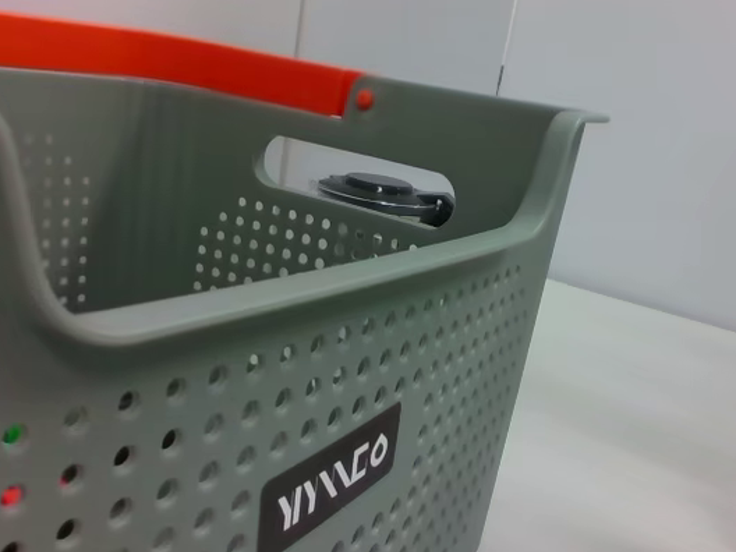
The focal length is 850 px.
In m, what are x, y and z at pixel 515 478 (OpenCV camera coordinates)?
(0.078, 0.108, 0.448)

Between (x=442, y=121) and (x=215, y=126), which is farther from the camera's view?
(x=215, y=126)

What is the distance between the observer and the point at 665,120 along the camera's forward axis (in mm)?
847

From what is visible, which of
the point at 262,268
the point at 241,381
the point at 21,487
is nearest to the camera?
the point at 21,487

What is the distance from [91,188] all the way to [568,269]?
606mm

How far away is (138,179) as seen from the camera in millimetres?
443

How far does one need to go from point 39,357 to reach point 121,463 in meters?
0.031

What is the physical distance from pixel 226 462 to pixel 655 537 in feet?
1.022

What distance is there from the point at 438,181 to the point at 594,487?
465 millimetres

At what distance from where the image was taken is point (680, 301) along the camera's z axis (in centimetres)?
85.8

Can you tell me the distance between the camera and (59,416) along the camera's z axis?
131 millimetres

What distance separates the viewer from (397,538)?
0.817 ft

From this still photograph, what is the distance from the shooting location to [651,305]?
2.873 feet

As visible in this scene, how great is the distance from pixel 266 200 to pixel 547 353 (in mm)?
313

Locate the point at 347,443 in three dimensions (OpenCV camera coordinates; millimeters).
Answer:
(-5, 41, 206)

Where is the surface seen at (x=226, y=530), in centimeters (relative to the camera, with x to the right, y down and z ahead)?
(-2.9, 5.2, 17.3)

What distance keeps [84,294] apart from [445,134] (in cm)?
20.4

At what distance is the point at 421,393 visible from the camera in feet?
0.779

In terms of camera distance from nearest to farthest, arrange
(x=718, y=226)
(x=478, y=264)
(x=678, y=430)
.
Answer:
(x=478, y=264) < (x=678, y=430) < (x=718, y=226)

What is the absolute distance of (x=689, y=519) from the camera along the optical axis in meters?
0.437

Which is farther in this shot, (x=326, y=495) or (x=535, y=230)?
(x=535, y=230)

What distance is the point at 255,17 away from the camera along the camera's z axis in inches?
21.66

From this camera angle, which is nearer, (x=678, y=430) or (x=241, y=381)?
(x=241, y=381)
